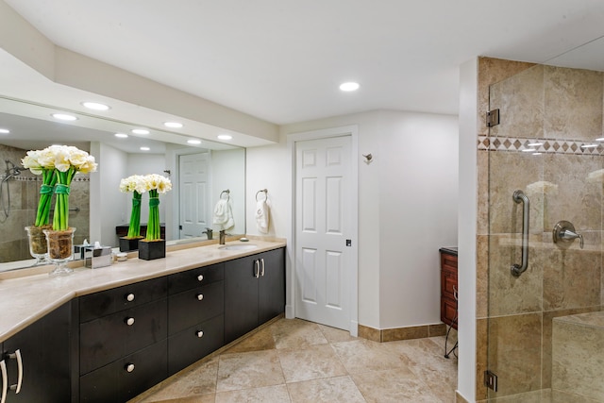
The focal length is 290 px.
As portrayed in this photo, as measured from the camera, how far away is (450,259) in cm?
267

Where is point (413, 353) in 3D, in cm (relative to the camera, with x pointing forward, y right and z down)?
(257, 99, 135)

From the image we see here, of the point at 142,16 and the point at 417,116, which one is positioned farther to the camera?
the point at 417,116

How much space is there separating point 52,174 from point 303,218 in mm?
2203

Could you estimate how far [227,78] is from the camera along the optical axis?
2.08 metres

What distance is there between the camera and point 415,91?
2.30m

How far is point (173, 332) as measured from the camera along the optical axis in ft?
7.00

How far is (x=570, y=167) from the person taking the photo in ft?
5.74

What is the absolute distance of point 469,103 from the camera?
1.83 m

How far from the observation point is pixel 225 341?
8.48 ft

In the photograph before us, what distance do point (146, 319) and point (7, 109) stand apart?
1619 mm

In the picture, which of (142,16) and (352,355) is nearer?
(142,16)

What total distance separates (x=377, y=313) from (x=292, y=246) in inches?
45.5

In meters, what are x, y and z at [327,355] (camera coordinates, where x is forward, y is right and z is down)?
(2.56, 0.22, 1.36)

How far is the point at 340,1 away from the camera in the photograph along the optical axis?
126 cm

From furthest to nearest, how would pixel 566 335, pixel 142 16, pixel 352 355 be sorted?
pixel 352 355, pixel 566 335, pixel 142 16

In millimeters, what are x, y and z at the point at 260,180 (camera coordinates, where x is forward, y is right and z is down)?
(3578, -521, -257)

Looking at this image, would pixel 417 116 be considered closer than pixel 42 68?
No

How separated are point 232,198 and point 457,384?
2.85 metres

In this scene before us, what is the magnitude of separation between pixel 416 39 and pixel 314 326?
2795 mm

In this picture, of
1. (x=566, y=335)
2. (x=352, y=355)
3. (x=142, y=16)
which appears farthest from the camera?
(x=352, y=355)

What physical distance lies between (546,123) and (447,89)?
72 cm

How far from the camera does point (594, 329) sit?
1.71 meters
